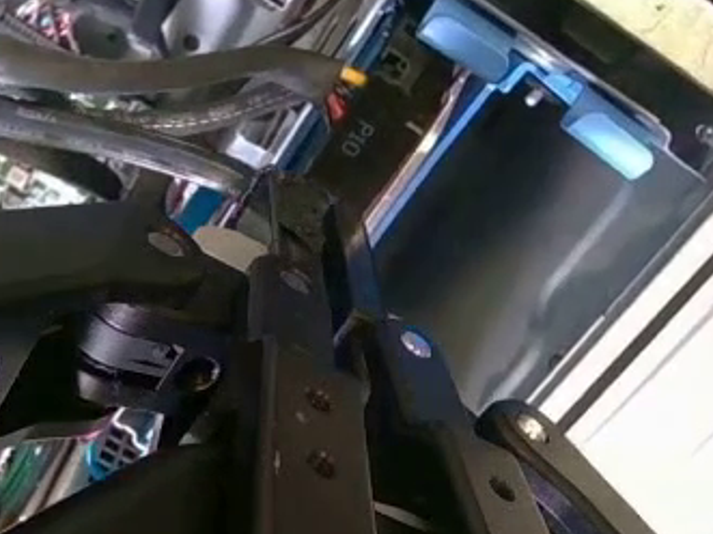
est. distance point (270, 345) to point (242, 33) (metres) = 0.217
est. distance point (175, 423) to point (345, 134) (metres) = 0.069
est. distance point (675, 175) to point (640, 328) (metres) = 0.031
